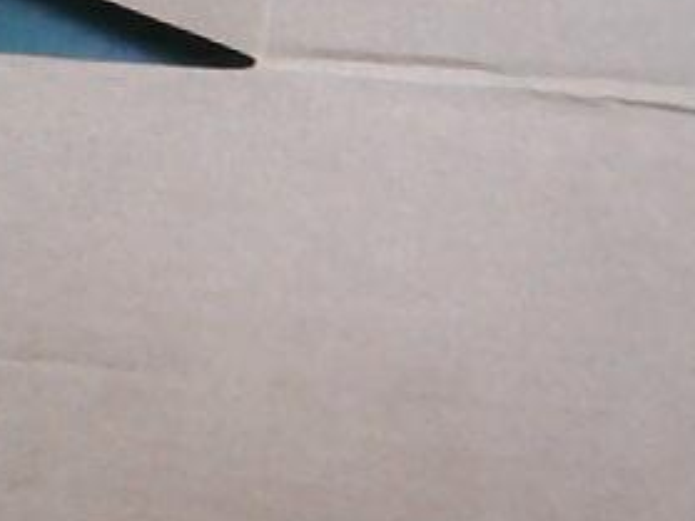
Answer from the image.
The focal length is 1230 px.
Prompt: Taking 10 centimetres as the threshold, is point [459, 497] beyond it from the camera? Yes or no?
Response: yes

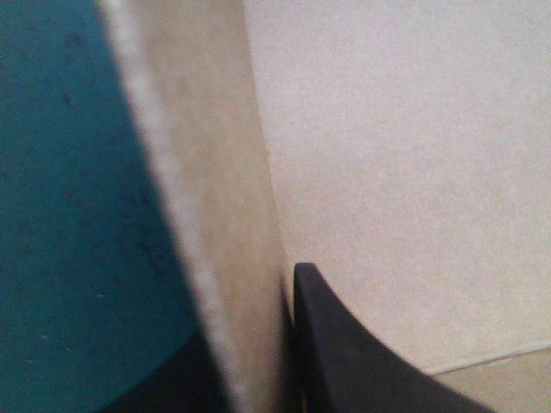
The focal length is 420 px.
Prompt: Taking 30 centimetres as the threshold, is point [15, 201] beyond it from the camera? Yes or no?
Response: no

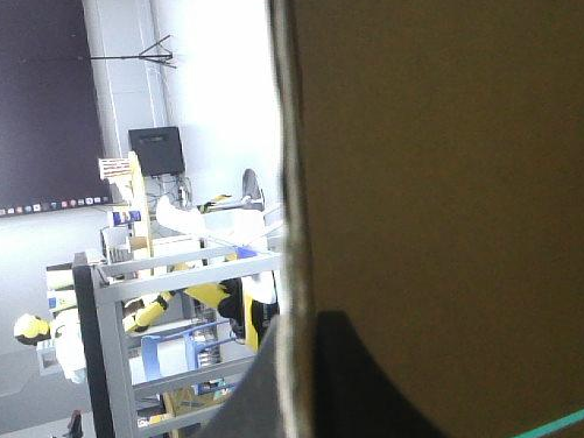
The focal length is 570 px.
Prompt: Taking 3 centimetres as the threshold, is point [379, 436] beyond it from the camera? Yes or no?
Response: yes

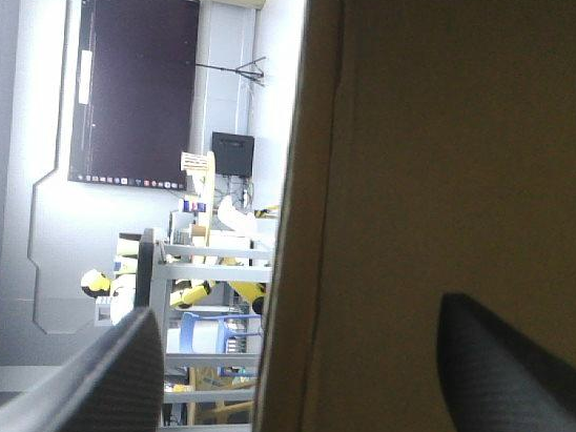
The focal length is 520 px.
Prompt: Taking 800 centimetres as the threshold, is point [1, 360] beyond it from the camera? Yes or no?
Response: no

